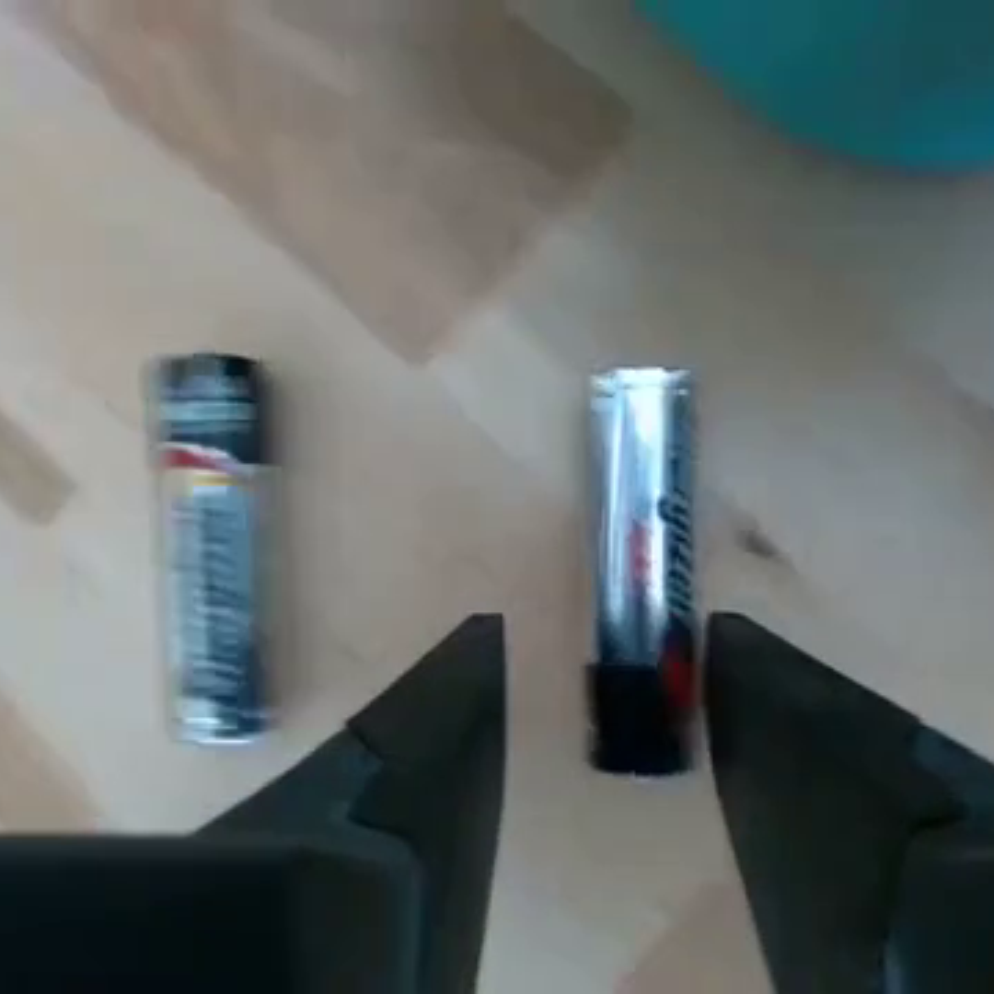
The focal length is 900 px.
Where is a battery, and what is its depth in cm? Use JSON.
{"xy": [641, 398], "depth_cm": 11.1}
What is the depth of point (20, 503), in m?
0.130
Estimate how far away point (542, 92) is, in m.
0.125
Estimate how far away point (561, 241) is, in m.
0.124
